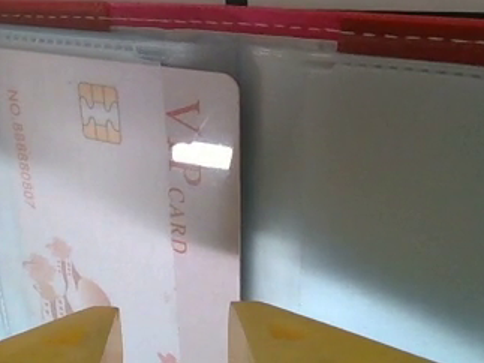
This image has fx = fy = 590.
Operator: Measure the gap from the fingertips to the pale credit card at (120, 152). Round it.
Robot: 3 centimeters
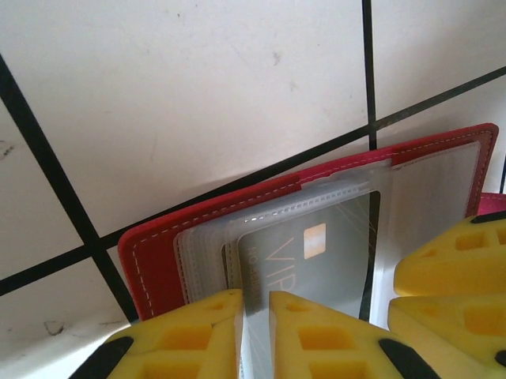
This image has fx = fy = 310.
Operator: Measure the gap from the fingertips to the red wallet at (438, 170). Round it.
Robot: 9 centimeters
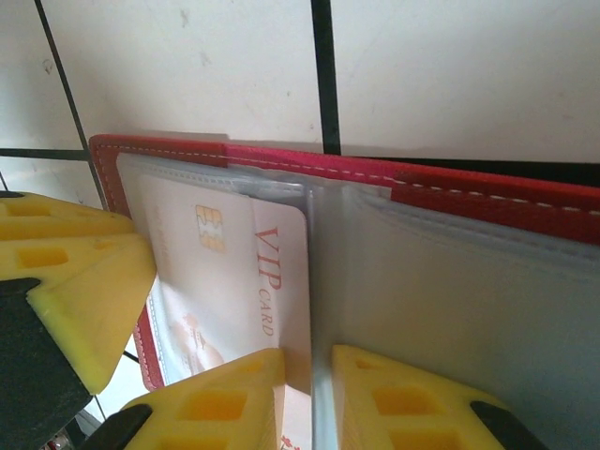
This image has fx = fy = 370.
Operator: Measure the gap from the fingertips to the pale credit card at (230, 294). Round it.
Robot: 3 centimeters
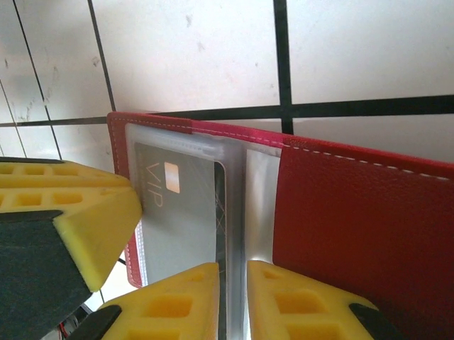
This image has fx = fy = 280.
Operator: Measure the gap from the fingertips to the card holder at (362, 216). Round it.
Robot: 5 centimeters
